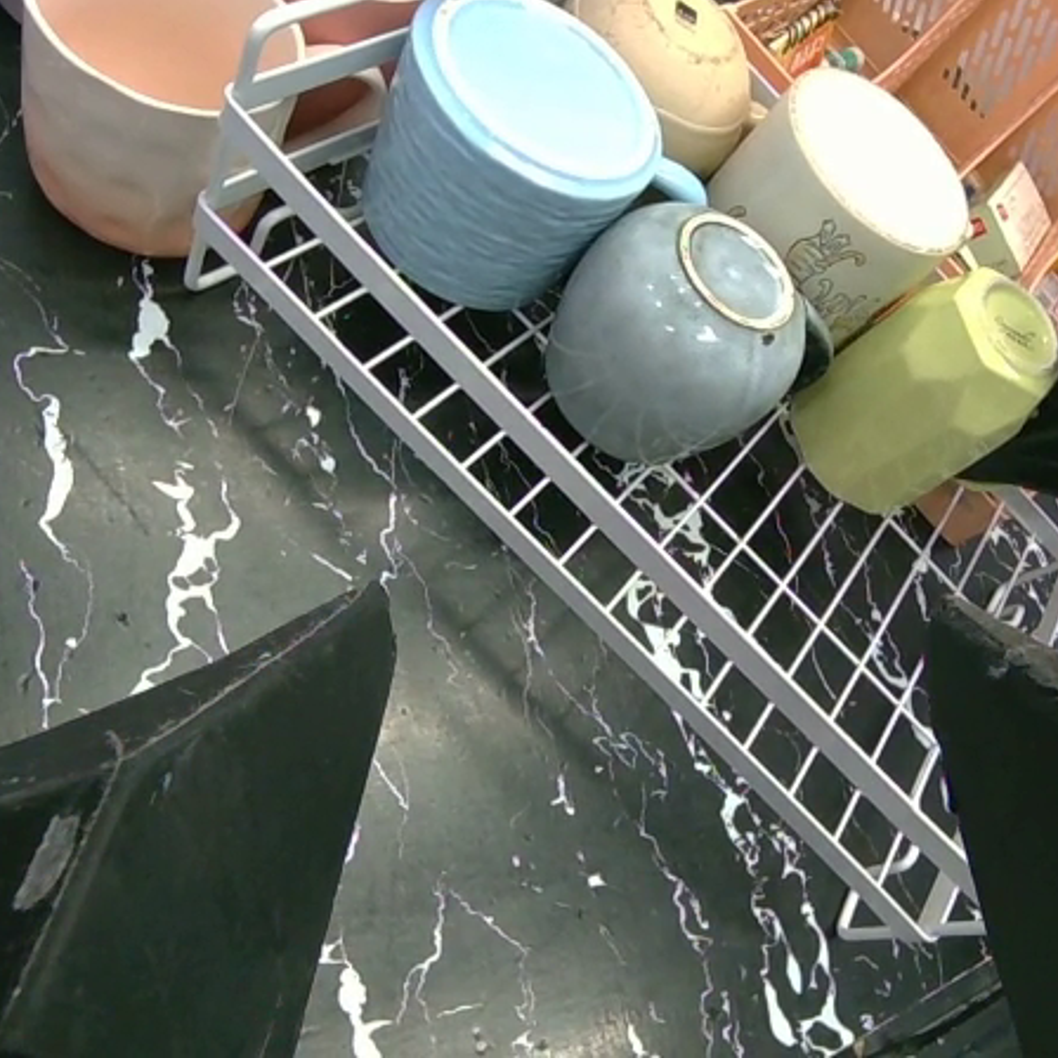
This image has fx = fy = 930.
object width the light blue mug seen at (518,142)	11.8 cm
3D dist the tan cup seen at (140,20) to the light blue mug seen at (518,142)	15.9 cm
